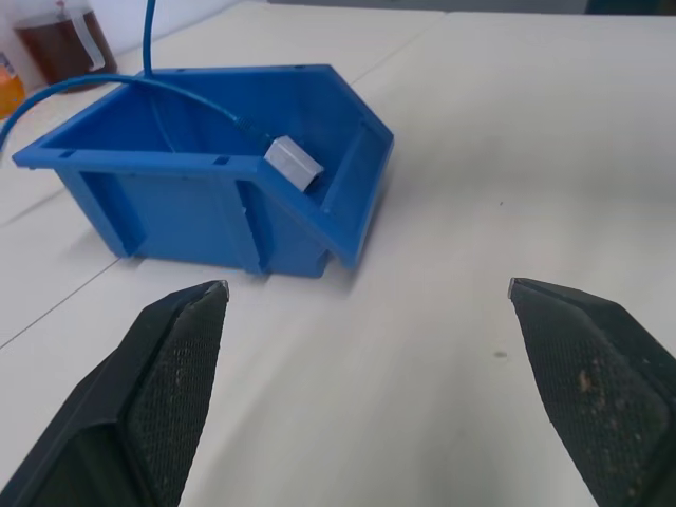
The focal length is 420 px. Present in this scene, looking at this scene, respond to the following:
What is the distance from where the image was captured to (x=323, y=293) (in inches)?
9.02

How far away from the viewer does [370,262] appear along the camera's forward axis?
24.0cm

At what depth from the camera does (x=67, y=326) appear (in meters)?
0.238

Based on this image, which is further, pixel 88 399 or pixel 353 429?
pixel 353 429

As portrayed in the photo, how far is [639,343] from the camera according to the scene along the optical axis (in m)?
0.067

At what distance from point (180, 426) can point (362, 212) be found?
17.5 cm

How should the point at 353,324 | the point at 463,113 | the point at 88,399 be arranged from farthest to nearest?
the point at 463,113
the point at 353,324
the point at 88,399

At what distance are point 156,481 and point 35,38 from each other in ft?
2.054

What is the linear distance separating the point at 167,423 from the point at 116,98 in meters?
0.260

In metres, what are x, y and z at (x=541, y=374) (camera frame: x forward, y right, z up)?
(0.089, 0.044, -0.026)

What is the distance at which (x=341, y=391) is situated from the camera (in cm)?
18.6

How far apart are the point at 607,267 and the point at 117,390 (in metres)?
0.233

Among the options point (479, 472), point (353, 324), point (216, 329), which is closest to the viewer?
point (216, 329)

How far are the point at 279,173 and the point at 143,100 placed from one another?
0.152 metres

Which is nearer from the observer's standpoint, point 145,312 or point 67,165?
point 145,312

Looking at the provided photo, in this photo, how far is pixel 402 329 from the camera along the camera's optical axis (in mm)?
205

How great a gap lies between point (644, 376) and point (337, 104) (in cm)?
23.7

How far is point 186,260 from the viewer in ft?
0.845

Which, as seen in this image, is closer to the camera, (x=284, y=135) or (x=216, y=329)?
(x=216, y=329)

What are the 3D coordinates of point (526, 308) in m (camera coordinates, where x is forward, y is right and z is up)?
(0.097, 0.044, -0.013)

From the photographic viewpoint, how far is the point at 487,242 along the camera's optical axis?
9.47 inches

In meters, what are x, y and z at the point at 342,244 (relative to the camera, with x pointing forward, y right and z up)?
(0.209, 0.002, 0.005)

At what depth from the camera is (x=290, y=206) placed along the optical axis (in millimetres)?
190
